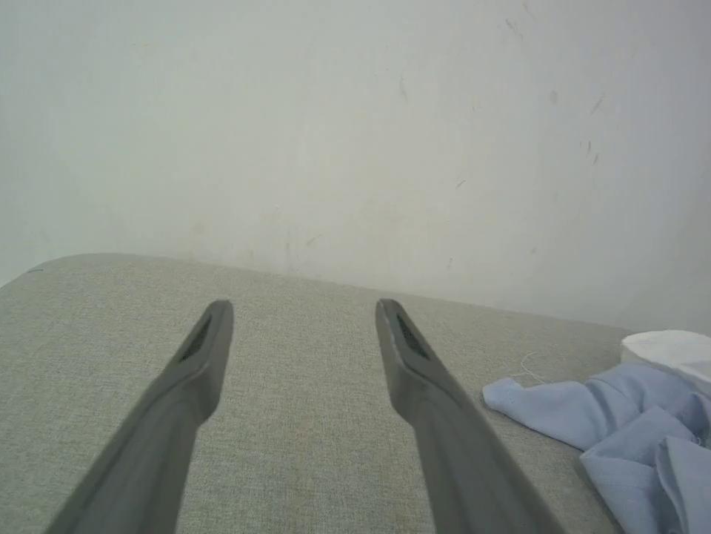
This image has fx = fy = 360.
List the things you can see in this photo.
Two gripper fingers, a crumpled blue cloth, a white object, a loose thread, a grey fabric-like surface, a scuffed pale wall.
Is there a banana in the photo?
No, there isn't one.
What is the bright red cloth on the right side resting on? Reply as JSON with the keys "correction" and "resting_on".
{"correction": "The cloth on the right is light blue, not bright red", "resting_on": "a grey fabric-like surface"}
Which one's nearer, the point at (29,445) or the point at (392,207)?
the point at (29,445)
How far is the point at (392,207) from the point at (336,247) (cm)?
approx. 10.7 cm
Please determine how far apart the point at (626,492) and the point at (139,125) are. Give it in cm.
approx. 61.1 cm
If I drew a straight line from the point at (660,445) to the point at (83,165), how long would it be (cm)?
approx. 68.8 cm
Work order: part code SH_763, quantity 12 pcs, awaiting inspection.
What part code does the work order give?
The part code is SH_763.
